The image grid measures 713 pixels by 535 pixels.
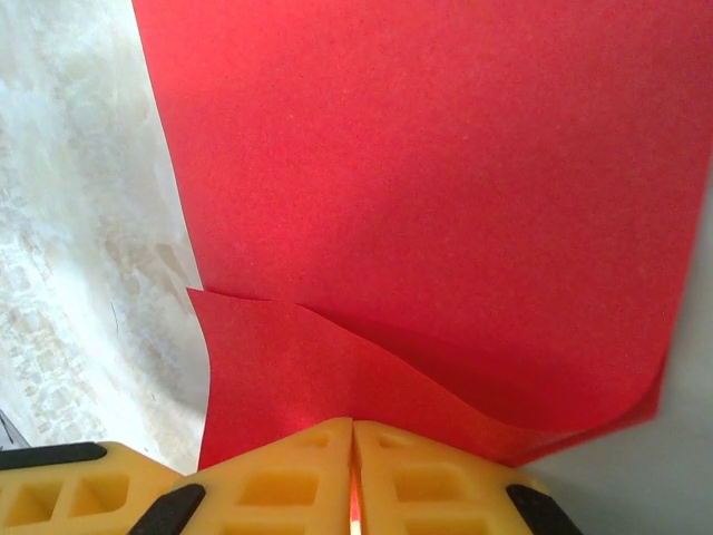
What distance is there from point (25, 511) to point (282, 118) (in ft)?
0.30

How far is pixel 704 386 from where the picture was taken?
48 mm

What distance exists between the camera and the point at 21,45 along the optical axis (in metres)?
0.13

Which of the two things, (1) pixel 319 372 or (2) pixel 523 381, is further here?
(1) pixel 319 372

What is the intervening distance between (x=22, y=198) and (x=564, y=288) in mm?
206

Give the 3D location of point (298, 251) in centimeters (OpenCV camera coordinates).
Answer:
(-1.1, -0.4, 8.1)

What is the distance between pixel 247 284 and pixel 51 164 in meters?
0.10

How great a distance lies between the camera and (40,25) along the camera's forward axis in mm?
117

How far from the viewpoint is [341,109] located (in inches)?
2.62

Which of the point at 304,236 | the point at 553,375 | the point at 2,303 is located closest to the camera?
the point at 553,375

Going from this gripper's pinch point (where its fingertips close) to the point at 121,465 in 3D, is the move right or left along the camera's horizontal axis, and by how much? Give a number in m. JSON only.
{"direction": "left", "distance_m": 0.052}

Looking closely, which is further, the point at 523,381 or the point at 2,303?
the point at 2,303

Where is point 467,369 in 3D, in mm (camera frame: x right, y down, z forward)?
(17, 15, 67)

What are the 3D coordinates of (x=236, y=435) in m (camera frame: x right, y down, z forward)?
(-0.032, 0.044, 0.118)

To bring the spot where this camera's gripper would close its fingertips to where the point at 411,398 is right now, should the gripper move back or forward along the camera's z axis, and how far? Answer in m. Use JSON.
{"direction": "back", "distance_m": 0.018}

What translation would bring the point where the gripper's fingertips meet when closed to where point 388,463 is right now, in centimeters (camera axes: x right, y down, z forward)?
(0.4, -0.5, -2.4)

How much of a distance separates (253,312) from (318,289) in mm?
22

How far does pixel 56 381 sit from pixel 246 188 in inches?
9.50

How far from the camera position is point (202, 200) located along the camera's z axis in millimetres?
96

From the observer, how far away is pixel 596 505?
6.1 centimetres

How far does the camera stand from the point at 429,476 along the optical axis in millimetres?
70

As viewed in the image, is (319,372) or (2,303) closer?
(319,372)

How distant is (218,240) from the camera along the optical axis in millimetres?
96

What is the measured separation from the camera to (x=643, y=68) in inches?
1.68

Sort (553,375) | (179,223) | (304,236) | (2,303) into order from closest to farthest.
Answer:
(553,375) → (304,236) → (179,223) → (2,303)

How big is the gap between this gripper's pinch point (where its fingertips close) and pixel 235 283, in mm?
43

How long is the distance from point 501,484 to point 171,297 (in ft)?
0.32
